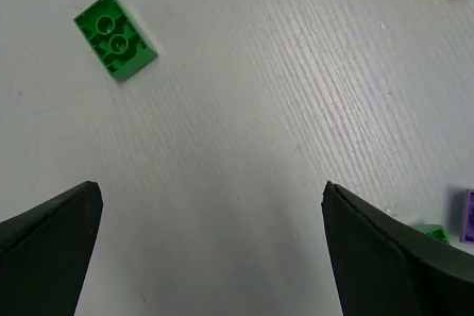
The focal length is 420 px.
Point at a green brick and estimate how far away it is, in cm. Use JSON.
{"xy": [106, 26], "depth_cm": 28.0}
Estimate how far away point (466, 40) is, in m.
0.26
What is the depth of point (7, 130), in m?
0.30
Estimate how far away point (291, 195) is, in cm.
27.5
